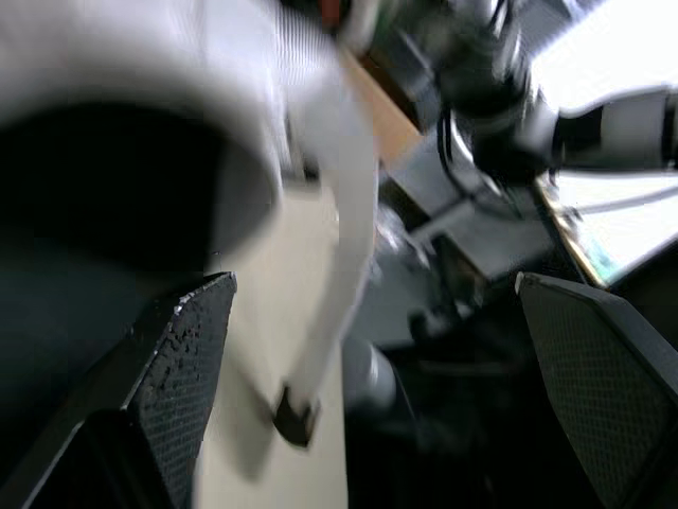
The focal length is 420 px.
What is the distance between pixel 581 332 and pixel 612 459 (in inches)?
0.85

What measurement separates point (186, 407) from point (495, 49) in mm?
282

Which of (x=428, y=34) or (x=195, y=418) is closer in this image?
(x=195, y=418)

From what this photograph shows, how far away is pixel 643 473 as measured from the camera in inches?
2.41

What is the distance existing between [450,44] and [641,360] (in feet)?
0.837

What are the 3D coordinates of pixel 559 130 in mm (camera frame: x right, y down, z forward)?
(177, -100, 337)

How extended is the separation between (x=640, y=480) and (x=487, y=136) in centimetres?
32.3

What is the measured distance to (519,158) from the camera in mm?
348

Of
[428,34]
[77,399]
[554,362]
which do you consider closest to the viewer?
[77,399]

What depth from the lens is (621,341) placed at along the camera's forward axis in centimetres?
6.6

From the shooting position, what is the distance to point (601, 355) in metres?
0.071

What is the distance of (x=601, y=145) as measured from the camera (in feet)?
1.043

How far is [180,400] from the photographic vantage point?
0.069 m

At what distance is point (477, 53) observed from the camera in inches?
10.67

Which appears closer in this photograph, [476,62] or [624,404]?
[624,404]

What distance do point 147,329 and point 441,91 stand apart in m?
0.300

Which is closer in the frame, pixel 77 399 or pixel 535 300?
pixel 77 399

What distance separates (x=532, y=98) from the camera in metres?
0.328

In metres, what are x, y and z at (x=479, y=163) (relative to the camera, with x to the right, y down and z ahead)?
(0.124, -0.081, 0.375)

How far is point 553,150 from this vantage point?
34.2 centimetres

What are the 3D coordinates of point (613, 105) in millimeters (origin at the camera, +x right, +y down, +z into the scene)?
(208, -113, 315)

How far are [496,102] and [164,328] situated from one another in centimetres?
31.3

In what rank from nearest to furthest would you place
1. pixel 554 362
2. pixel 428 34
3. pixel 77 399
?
pixel 77 399 → pixel 554 362 → pixel 428 34
